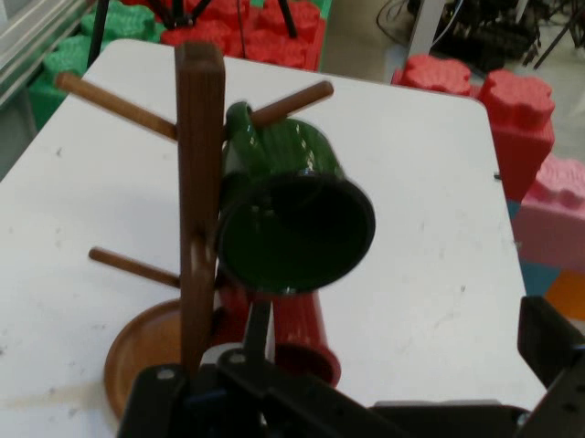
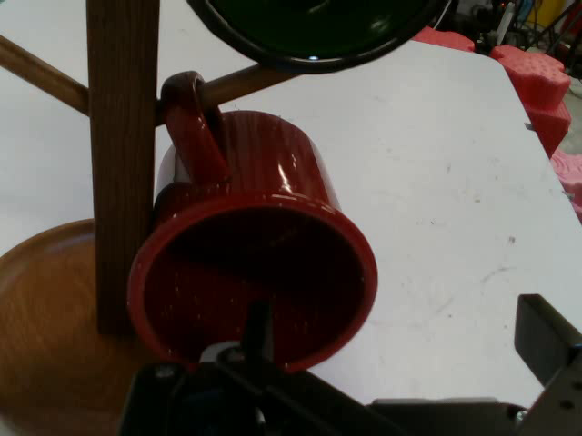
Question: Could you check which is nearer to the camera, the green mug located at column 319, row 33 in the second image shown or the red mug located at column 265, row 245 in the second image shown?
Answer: the green mug

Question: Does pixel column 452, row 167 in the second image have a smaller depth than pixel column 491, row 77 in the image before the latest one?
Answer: yes

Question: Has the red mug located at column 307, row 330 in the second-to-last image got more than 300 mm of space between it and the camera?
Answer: yes

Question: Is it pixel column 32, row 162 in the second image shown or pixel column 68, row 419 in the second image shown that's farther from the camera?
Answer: pixel column 32, row 162 in the second image shown

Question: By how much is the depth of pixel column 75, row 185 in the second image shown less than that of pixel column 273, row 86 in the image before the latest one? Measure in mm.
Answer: 450 mm

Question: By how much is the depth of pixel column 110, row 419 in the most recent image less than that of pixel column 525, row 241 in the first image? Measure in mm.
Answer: 921 mm

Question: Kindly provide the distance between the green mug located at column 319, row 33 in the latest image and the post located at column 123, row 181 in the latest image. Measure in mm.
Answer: 101 mm

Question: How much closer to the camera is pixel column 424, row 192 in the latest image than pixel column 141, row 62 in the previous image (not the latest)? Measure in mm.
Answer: 377 mm

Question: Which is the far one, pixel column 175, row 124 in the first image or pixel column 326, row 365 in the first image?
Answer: pixel column 326, row 365 in the first image

